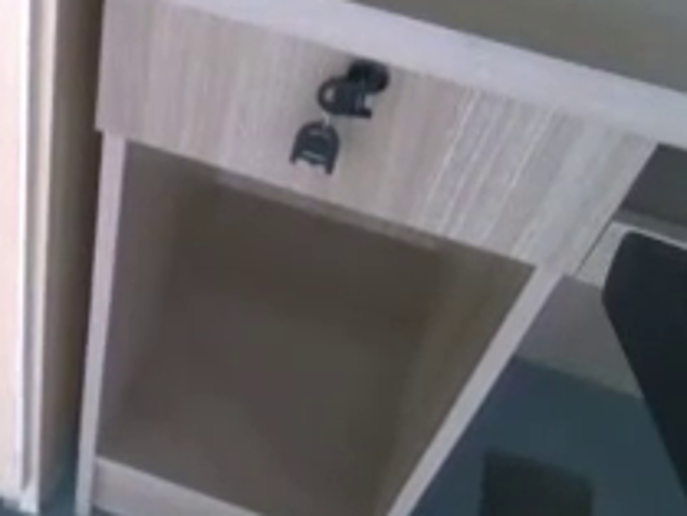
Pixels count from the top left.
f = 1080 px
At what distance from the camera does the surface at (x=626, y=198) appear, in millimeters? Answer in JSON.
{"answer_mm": 618}

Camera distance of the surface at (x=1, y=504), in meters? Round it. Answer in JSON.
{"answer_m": 1.01}

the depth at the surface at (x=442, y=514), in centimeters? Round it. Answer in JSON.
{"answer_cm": 113}

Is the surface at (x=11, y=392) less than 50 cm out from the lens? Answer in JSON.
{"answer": false}

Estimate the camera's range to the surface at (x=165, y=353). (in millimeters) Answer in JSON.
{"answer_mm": 1023}

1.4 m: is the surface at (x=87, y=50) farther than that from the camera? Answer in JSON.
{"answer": false}

